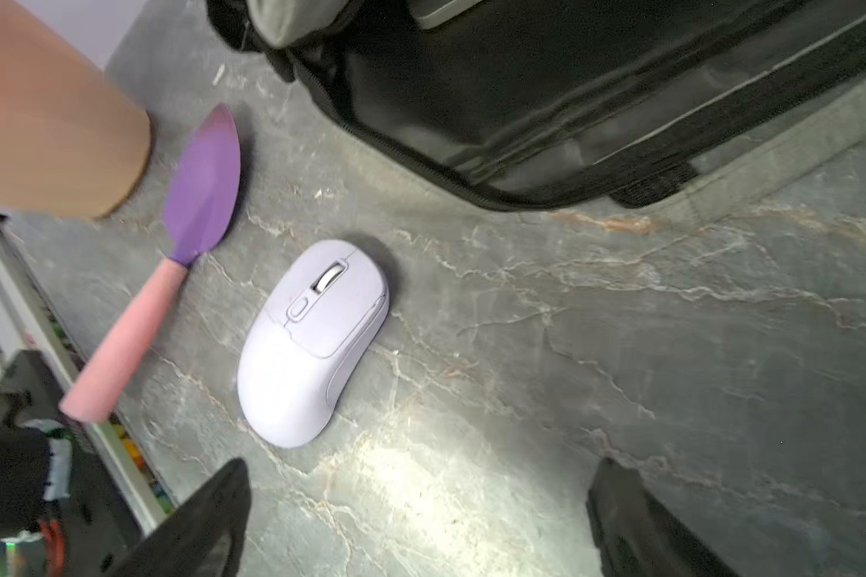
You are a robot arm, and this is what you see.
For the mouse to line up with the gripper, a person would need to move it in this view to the right.
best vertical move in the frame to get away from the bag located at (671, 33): down
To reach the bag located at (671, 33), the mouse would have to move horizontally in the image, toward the right.
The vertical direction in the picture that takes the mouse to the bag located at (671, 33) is up.
